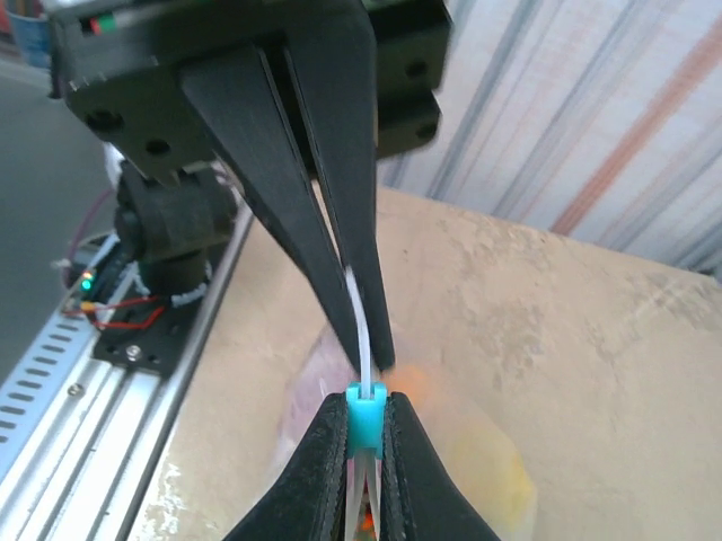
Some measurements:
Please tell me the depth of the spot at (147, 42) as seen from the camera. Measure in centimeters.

Approx. 9.8 centimeters.

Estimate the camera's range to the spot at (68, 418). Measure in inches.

Approx. 13.6 inches.

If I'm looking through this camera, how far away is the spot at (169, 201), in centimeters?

Approx. 33.2 centimeters.

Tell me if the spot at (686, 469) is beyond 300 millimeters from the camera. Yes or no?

Yes.

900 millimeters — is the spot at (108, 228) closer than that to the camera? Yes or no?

Yes.

